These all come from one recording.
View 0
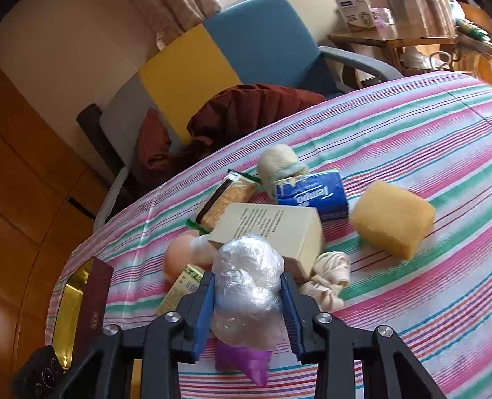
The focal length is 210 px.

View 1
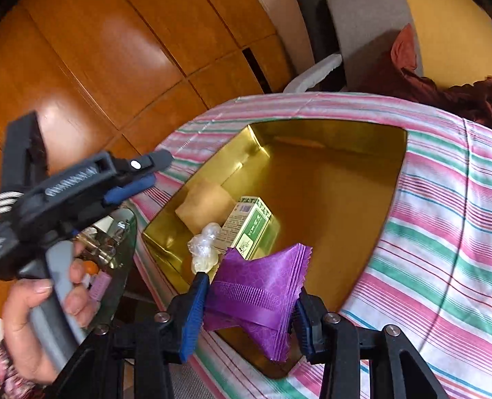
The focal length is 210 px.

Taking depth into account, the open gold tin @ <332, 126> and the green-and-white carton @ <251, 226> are 18.0 cm apart.
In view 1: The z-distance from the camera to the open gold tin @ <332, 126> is 26.6 cm.
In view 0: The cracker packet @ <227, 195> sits 28.6 cm from the camera.
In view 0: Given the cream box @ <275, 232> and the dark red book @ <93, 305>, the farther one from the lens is the dark red book.
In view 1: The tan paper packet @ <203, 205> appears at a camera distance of 25.8 cm.
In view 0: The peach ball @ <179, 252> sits 24.0 cm from the camera.
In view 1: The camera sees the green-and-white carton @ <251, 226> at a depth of 22.9 cm.
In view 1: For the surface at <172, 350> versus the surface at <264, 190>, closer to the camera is the surface at <172, 350>.
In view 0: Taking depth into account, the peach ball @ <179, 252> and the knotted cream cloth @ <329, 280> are 17.5 cm apart.
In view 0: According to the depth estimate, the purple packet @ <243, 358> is 12.7 cm from the camera.
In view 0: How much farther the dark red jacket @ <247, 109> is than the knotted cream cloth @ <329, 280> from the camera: 37.7 cm.
